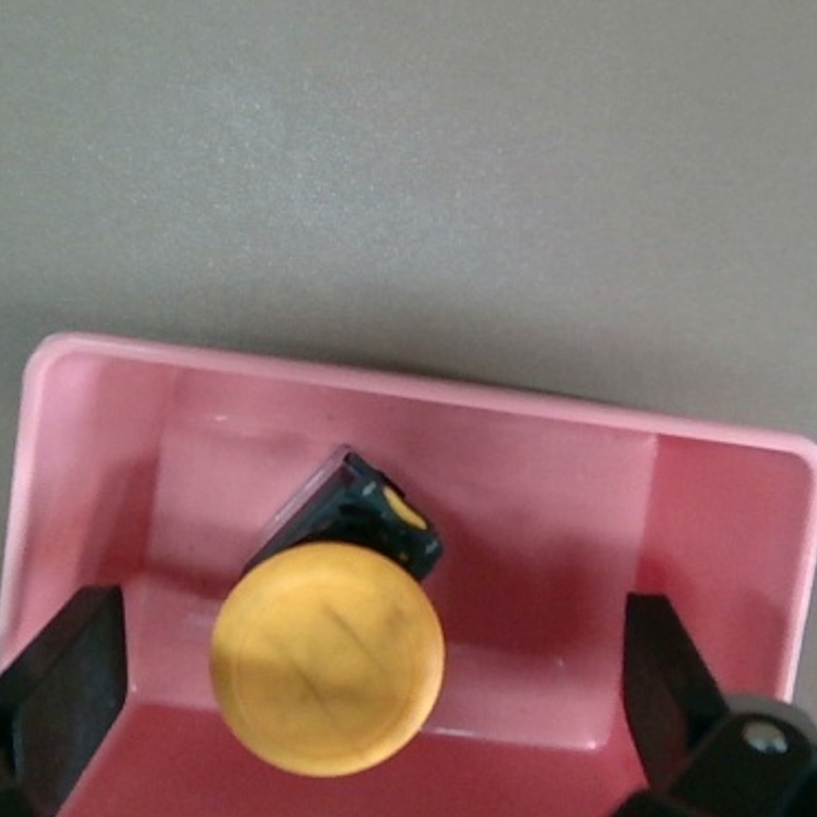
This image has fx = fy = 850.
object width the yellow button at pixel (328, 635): 38mm
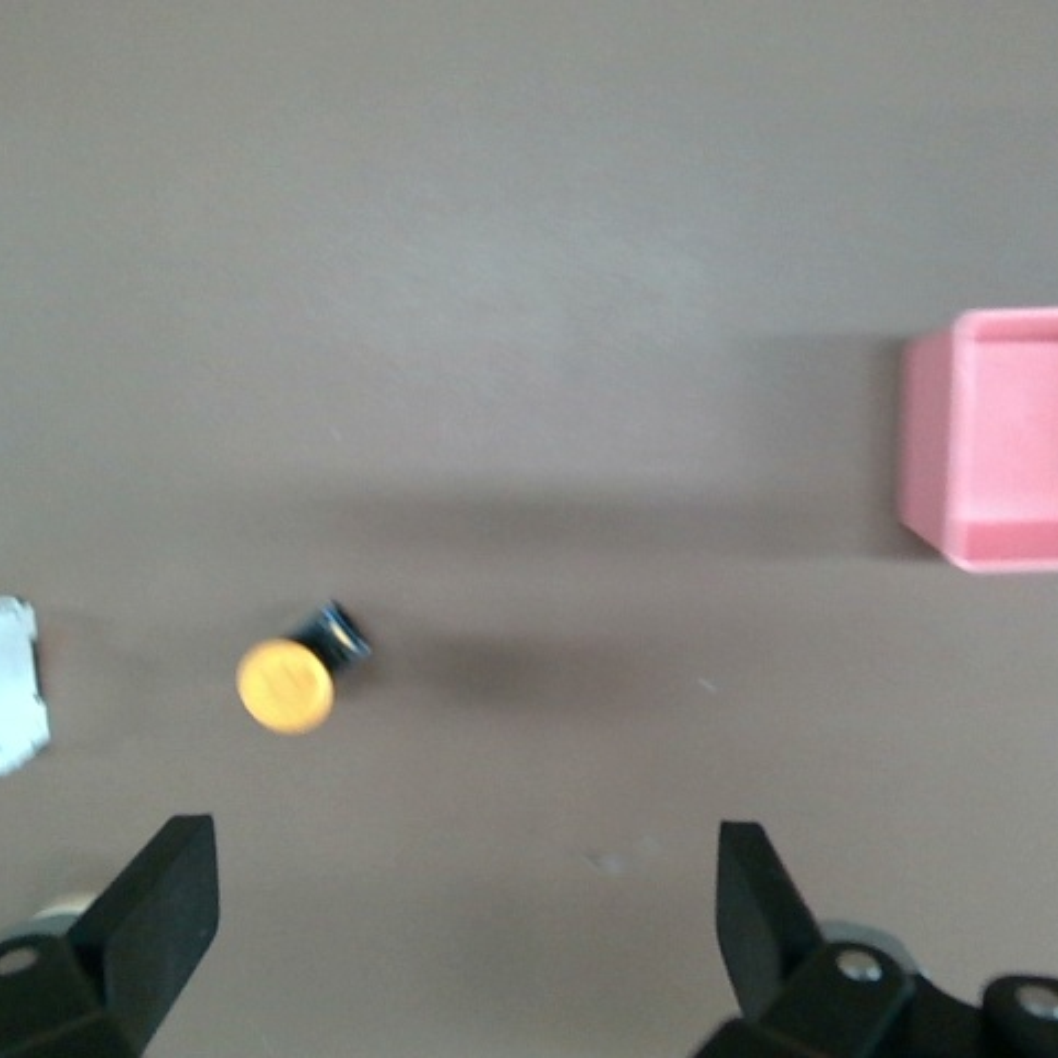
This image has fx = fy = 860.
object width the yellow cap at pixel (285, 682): 42mm
